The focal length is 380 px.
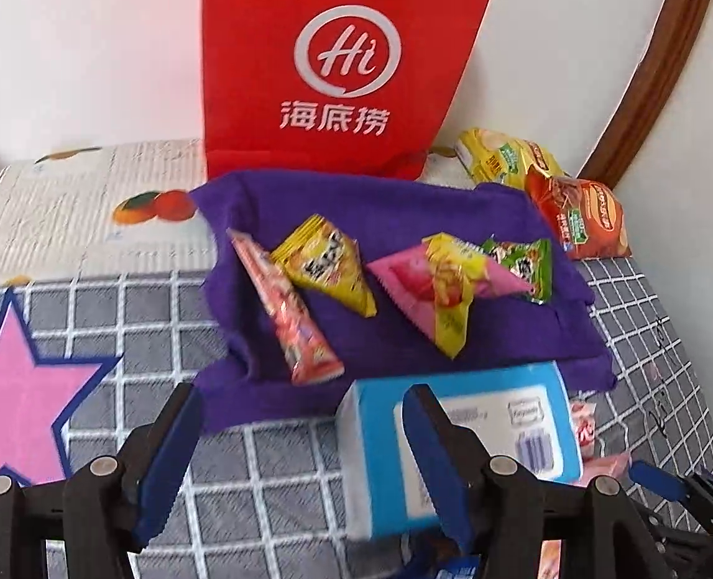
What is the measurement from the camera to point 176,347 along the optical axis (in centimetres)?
24.4

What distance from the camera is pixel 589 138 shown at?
58.7cm

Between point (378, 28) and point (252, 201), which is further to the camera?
point (252, 201)

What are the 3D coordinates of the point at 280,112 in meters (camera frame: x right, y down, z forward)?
(-0.060, -0.150, 0.293)

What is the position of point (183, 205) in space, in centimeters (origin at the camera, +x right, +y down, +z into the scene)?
(-16.2, -8.0, 32.8)

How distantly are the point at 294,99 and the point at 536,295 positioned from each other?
10.88 inches

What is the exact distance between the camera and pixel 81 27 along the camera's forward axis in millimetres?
236

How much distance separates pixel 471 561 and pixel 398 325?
184 millimetres

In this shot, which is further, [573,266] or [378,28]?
[573,266]

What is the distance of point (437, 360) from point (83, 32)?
456mm

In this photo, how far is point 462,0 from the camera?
0.768 feet

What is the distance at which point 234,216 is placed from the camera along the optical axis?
0.287m

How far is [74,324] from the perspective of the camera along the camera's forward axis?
0.745 feet

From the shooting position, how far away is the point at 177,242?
30.1 centimetres

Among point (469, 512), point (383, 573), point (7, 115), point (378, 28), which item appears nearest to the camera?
point (469, 512)

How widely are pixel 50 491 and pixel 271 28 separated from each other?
0.955ft

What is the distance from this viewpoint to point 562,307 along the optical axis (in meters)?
0.349

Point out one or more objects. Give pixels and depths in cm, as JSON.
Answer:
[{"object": "blue box", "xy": [496, 415], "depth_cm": 21.2}]
